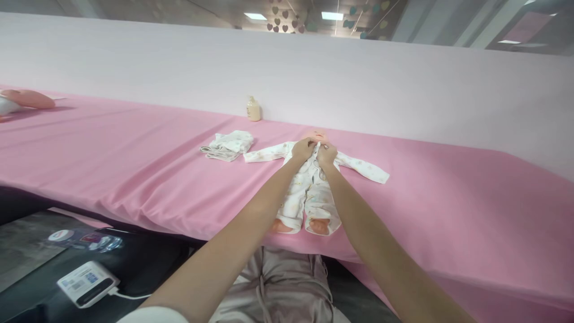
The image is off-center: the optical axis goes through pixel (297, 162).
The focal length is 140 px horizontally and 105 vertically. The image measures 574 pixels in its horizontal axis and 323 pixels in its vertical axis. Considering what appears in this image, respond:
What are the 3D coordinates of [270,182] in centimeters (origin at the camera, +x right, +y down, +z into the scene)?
(-5.7, 5.4, 29.0)

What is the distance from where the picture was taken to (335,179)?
33.3 centimetres

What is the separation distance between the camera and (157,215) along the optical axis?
316 millimetres

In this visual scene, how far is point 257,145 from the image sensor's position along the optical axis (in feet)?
2.043

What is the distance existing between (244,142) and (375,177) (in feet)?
1.667

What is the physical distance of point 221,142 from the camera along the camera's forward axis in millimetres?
522

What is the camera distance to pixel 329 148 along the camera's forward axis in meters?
0.423

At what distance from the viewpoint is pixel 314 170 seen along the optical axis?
421 mm

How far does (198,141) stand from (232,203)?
422mm

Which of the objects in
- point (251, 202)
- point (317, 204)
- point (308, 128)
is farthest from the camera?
point (308, 128)

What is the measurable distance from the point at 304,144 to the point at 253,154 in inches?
7.98

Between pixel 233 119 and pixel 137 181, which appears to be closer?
pixel 137 181

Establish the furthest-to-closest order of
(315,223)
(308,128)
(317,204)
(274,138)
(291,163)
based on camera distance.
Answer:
(308,128) → (274,138) → (291,163) → (317,204) → (315,223)

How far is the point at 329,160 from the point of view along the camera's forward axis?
39.1cm

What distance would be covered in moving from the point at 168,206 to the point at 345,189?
1.362 feet

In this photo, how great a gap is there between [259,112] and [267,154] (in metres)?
0.511

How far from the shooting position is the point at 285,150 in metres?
0.513

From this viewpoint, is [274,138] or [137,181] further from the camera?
[274,138]

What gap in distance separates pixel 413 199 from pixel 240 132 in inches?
26.83

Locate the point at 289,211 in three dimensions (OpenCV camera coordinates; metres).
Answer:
(-0.018, 0.142, 0.308)

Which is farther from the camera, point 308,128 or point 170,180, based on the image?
point 308,128

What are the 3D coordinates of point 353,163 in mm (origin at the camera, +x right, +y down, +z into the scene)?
(194, 6, 484)

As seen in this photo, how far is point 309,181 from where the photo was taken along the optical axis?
39.5 centimetres
